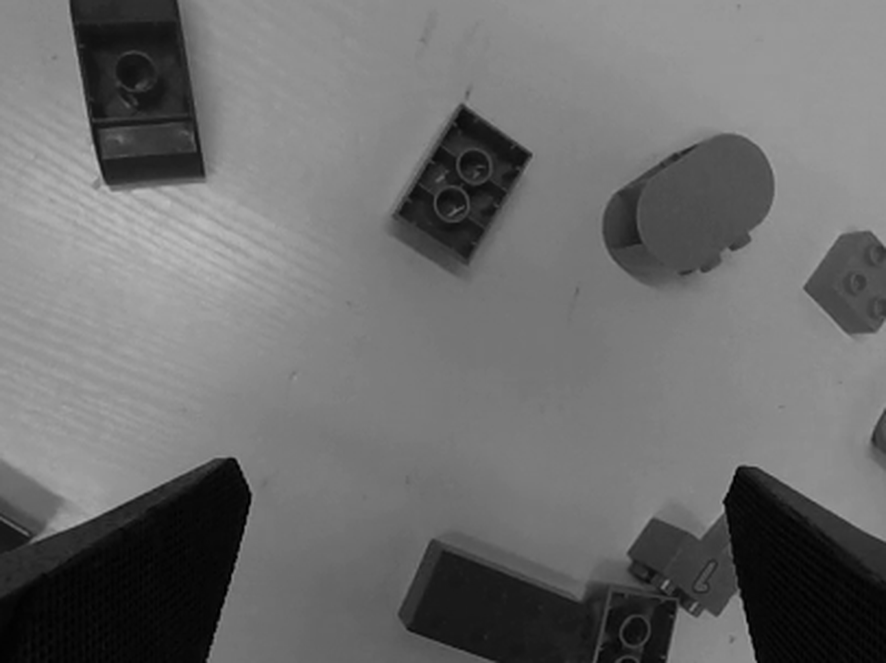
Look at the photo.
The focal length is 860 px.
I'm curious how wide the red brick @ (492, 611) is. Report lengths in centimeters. About 3.2 cm.
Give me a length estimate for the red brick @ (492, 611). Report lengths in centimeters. It's 6.6 cm long.
